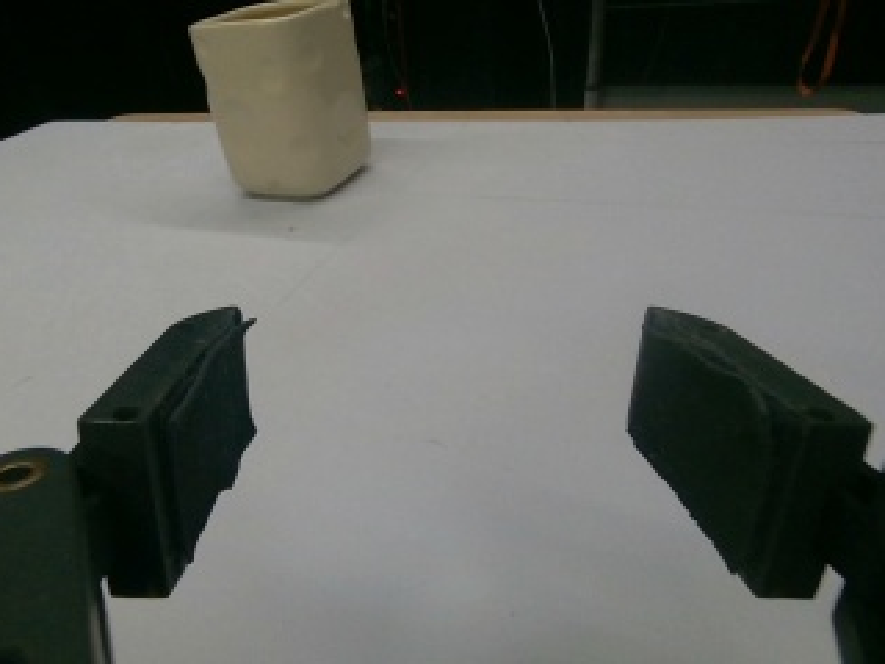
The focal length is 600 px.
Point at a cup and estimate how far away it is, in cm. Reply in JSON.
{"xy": [272, 48], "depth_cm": 33.2}
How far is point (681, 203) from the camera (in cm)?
32.0
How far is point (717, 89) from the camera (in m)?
1.51
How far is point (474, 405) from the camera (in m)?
0.21
